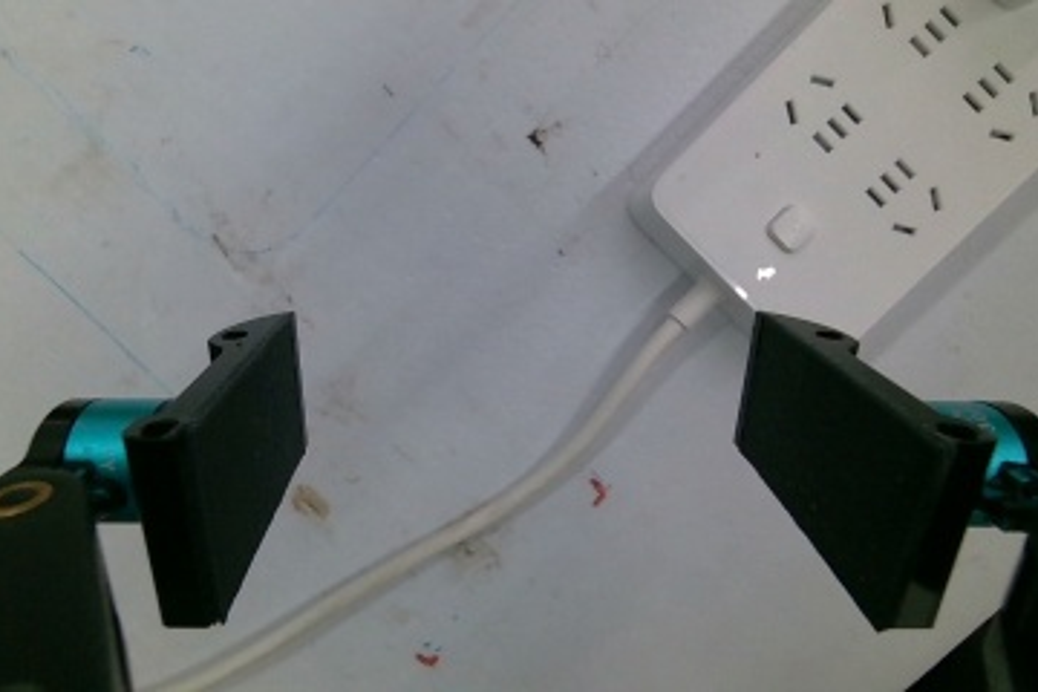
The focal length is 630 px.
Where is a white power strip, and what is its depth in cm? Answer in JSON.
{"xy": [906, 113], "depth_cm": 20.1}
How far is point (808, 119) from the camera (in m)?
0.20
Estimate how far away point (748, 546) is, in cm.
24.1
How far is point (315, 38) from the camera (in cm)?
23.0
